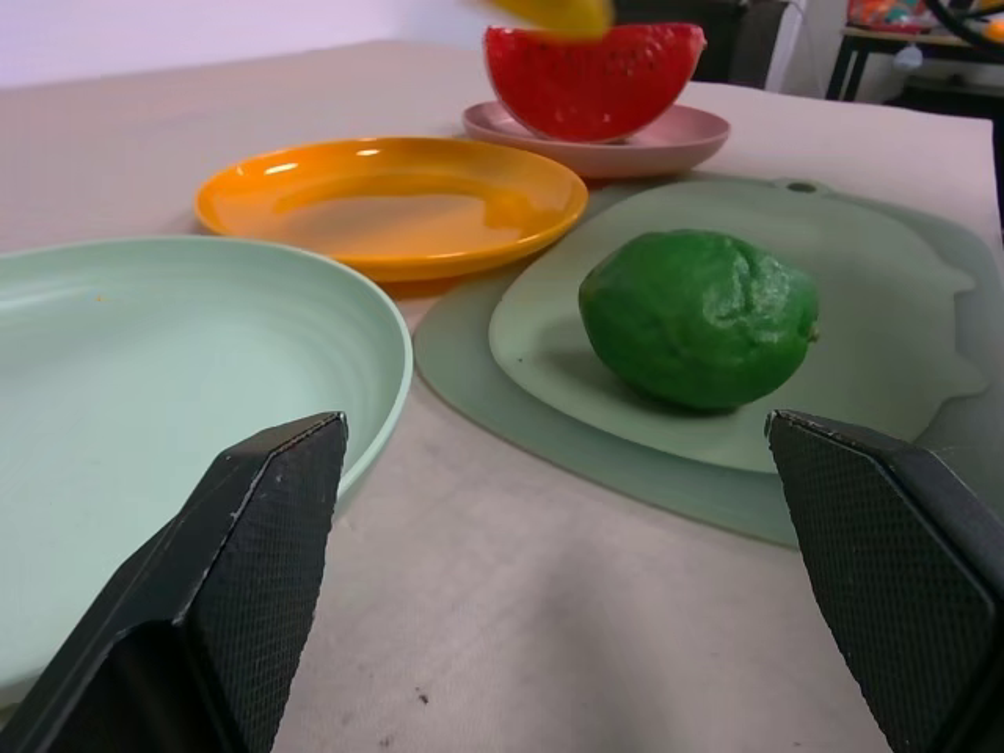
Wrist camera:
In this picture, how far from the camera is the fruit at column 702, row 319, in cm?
roughly 16.3 cm

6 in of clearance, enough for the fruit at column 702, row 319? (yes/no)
yes

